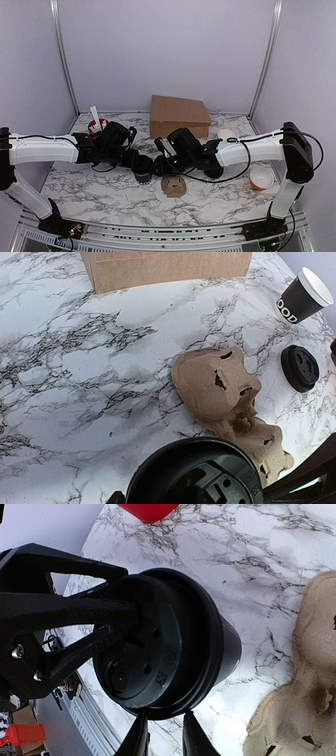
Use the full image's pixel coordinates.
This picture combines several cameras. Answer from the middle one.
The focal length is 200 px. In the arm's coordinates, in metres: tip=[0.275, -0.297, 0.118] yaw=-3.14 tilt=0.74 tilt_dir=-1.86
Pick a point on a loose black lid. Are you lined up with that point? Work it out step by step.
Loose black lid: pixel (300, 368)
Going straight down, the gripper lands at: (160, 499)
Offset right in the picture ≈ 0.265 m
Offset up in the picture ≈ 0.142 m
Picture right, in the arm's axes = (cos(yaw), sin(yaw)) = (cos(-3.14), sin(-3.14)) = (-1.000, -0.002)
Picture up, in the arm's axes = (-sin(yaw), cos(yaw)) = (0.002, -1.000)
Move = offset right × picture right + offset up × picture up = 0.265 × (-1.000, -0.002) + 0.142 × (0.002, -1.000) = (-0.265, -0.143) m
New position = tip + move = (0.275, -0.297) + (-0.265, -0.143) = (0.010, -0.440) m
Length of the move = √((-0.265)² + (-0.143)²) = 0.301 m
Lined up (within 0.02 m)? 0.301 ≥ 0.02, so no
